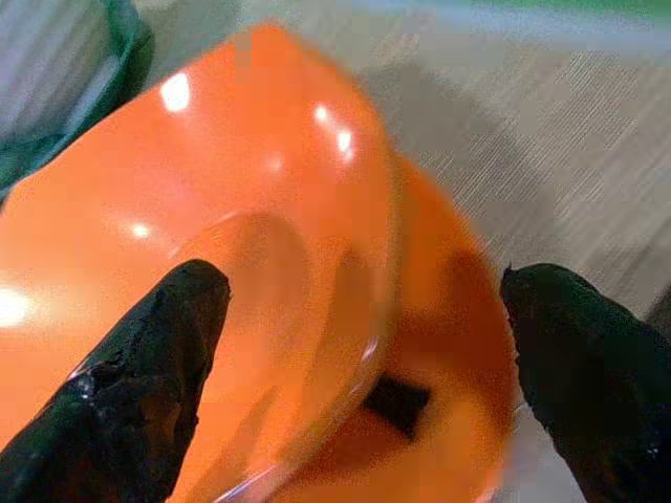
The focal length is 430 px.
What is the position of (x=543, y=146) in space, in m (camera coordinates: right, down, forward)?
(0.080, -0.039, 0.163)

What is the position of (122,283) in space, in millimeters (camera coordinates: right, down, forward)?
(-100, 17, 198)

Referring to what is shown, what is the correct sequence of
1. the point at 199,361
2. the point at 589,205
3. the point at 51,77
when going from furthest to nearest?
the point at 51,77 → the point at 589,205 → the point at 199,361

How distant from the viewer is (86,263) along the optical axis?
19.6 cm

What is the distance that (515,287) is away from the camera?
94 mm

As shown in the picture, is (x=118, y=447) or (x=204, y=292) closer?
(x=118, y=447)

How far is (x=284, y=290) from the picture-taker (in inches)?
6.28

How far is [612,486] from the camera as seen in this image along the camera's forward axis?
64 mm

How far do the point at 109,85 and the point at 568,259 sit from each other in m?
0.298

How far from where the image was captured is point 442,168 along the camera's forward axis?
0.578ft

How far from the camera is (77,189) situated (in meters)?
0.190

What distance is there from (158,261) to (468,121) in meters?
0.153

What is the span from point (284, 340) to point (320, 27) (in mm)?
194

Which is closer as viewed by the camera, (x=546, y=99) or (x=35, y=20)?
(x=546, y=99)

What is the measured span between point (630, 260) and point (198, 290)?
130 millimetres

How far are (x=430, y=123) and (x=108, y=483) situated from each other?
0.176 meters

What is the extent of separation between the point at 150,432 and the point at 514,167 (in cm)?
15.1

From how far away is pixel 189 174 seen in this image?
18.8 centimetres

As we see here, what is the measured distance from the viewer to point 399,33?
0.220 metres

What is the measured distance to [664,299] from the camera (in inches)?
4.94

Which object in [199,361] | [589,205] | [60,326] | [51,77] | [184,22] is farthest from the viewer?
[184,22]

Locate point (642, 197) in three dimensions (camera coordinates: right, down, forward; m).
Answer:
(0.101, -0.016, 0.139)

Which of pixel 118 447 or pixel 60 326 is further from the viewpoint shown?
pixel 60 326
